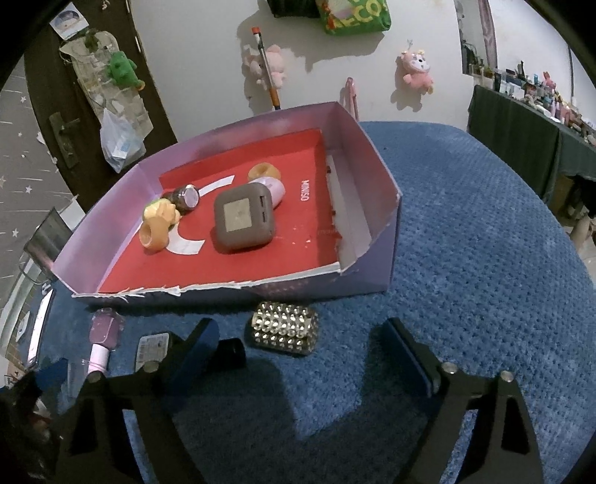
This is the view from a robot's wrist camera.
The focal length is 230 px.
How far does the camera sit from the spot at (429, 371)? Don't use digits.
sixty-four millimetres
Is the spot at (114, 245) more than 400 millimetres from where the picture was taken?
no
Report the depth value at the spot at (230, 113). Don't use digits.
one thousand sixty-three millimetres
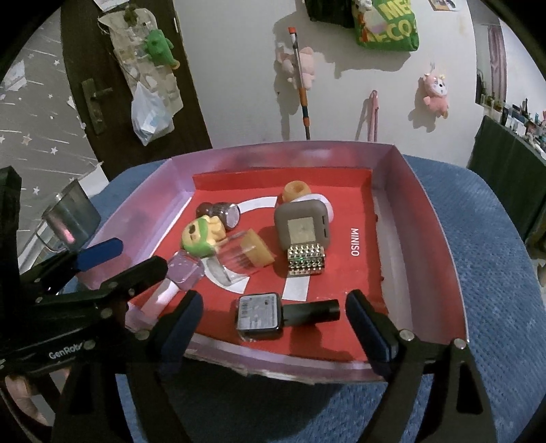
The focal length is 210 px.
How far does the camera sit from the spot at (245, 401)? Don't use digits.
one hundred fourteen millimetres
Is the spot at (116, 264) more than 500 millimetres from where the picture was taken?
no
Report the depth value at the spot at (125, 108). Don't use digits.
six hundred twenty-two millimetres
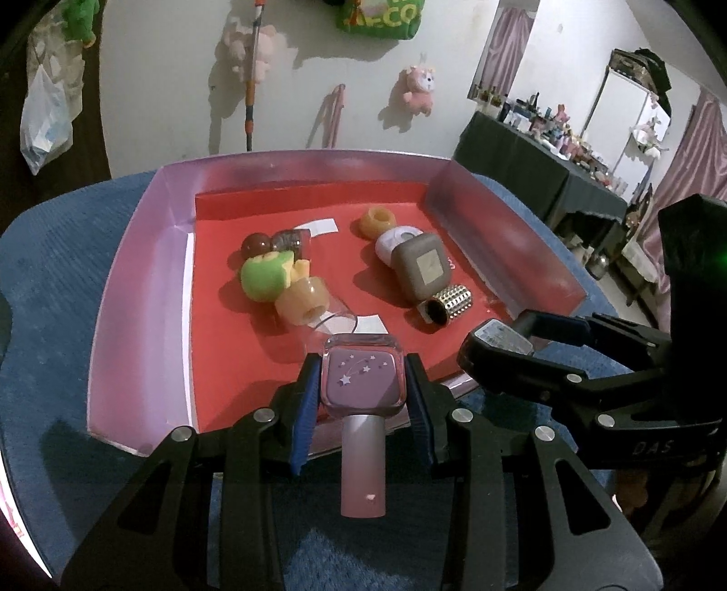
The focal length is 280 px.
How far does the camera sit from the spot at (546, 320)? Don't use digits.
one hundred sixty-two millimetres
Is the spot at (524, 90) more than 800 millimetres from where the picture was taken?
yes
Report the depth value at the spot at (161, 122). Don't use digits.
seven hundred ninety millimetres
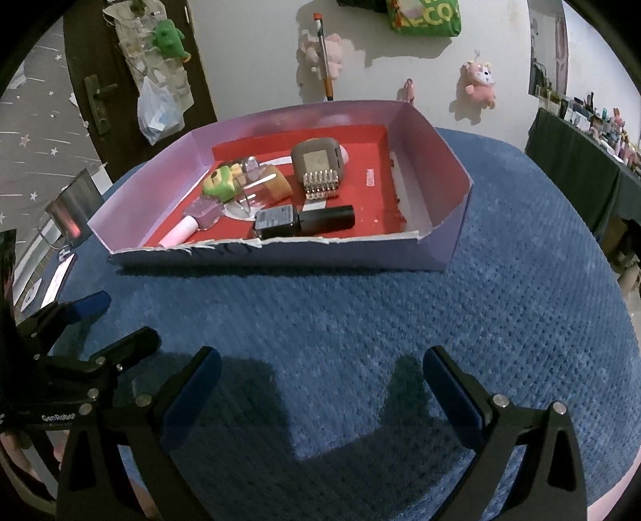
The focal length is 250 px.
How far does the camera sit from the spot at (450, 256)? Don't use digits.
one hundred forty-two millimetres
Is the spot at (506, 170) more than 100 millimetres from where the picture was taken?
yes
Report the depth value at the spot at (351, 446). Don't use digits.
ninety-seven millimetres
